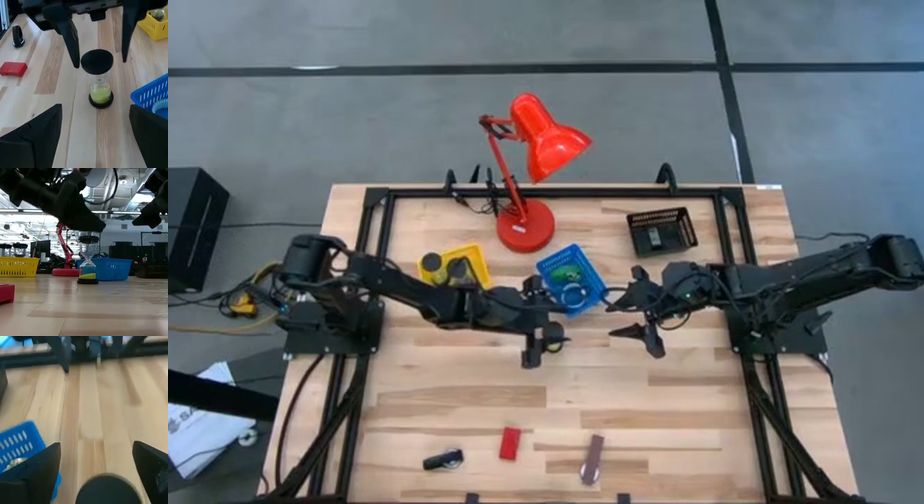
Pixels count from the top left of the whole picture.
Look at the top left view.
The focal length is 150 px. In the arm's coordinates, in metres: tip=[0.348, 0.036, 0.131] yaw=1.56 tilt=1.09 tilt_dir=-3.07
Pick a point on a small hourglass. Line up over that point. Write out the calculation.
Small hourglass: at (96, 80)
Where the gripper would land: (105, 164)
Gap right in the picture ~ 0.000 m
Gap up in the picture ~ 0.102 m
Picture right, in the arm's axes = (cos(yaw), sin(yaw)) = (cos(1.56), sin(1.56)) = (0.011, 1.000)
Picture up, in the arm's axes = (-sin(yaw), cos(yaw)) = (-1.000, 0.011)
Move = gap right * picture right + gap up * picture up = 0.000 * (0.011, 1.000) + 0.102 * (-1.000, 0.011) = (-0.102, 0.001) m
Goal = tip + move = (0.348, 0.036) + (-0.102, 0.001) = (0.246, 0.037) m
Length of the move = sqrt((-0.102)**2 + 0.001**2) = 0.102 m
Lined up before the move (within 0.02 m)? 0.102 >= 0.02, so no
